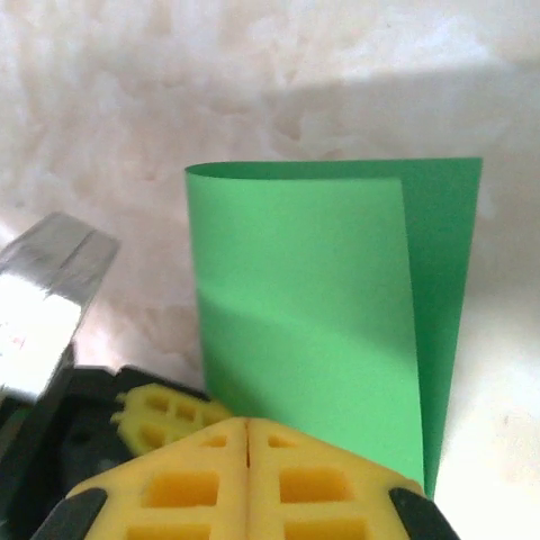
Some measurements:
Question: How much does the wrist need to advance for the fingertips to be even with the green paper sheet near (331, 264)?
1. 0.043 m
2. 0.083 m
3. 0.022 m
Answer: 1. 0.043 m

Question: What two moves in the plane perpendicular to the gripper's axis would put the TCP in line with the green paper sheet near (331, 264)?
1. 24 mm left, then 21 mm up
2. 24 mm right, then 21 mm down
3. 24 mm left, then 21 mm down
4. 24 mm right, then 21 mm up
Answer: 4. 24 mm right, then 21 mm up

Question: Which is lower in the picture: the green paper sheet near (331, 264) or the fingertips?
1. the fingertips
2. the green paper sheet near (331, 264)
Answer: 1. the fingertips

